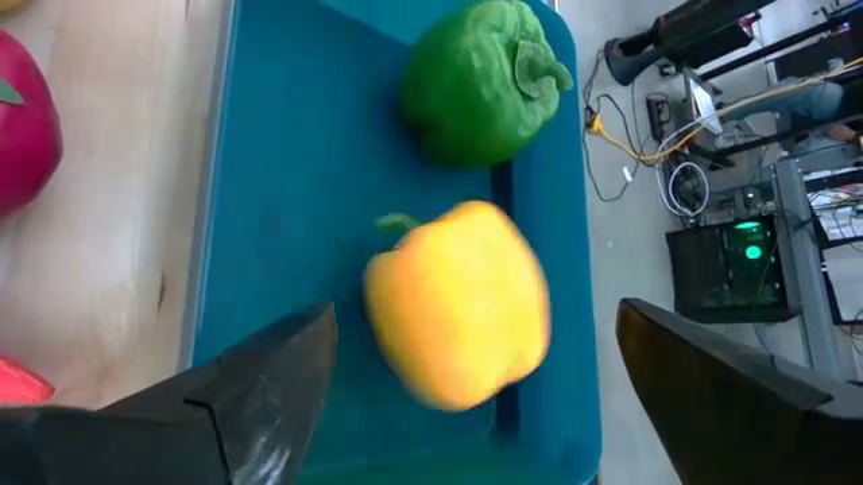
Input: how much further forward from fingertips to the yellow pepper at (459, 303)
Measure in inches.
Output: 2.3 in
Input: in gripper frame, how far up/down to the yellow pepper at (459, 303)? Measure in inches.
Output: down by 1.0 in
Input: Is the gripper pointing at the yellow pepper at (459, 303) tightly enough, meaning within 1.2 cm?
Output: no
